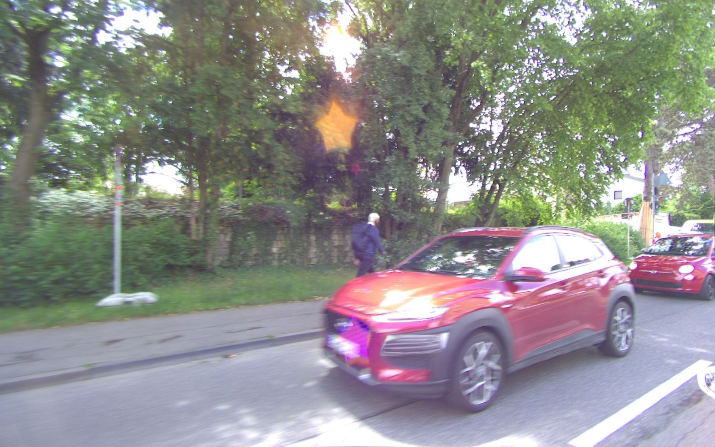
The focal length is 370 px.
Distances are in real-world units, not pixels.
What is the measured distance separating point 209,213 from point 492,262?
712 centimetres

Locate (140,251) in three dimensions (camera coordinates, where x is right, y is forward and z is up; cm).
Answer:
(-457, 762, -51)

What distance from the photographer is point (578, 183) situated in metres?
16.7

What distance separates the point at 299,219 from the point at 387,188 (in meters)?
3.05

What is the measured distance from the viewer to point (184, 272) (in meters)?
8.78

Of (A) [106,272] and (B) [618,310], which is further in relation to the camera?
(A) [106,272]

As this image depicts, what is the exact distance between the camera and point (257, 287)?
7.42m

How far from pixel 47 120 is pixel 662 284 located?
12.9 m

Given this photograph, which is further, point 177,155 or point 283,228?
point 283,228

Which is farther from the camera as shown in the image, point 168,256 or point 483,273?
point 168,256

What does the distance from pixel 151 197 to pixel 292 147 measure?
408 cm

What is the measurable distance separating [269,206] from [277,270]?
2541mm

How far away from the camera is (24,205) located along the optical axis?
6.65 metres

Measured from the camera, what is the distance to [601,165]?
52.0 ft

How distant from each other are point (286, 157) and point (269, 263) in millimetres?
3065

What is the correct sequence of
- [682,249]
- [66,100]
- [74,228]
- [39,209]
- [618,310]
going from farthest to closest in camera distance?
[682,249] → [39,209] → [74,228] → [66,100] → [618,310]

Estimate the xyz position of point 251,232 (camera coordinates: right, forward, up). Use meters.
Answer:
(-2.97, 10.02, -0.16)

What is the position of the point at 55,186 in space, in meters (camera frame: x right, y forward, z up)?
(-7.44, 8.95, 0.92)

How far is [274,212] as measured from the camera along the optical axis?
1165 centimetres

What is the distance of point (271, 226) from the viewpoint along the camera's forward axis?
11351 mm

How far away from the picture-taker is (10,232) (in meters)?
6.46

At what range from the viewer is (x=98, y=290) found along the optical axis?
259 inches

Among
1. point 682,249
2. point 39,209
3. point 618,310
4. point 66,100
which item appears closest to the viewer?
point 618,310
